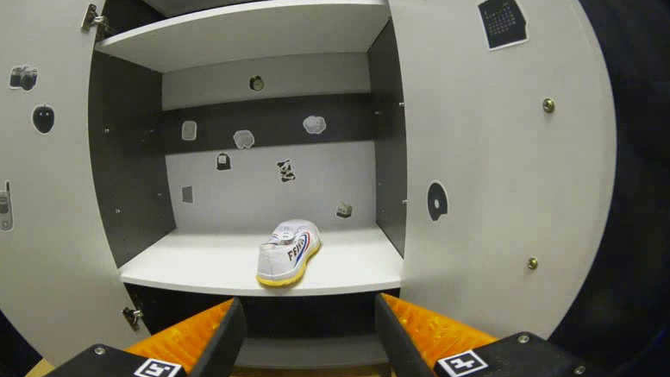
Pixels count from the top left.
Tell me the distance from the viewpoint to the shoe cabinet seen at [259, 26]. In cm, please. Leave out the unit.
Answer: 37.4
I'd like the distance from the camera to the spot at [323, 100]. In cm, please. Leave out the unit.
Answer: 59.8
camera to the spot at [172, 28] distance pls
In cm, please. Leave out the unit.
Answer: 30.5
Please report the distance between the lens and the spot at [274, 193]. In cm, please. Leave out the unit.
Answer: 63.2
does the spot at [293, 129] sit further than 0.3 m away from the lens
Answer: Yes
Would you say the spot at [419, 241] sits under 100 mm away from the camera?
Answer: No
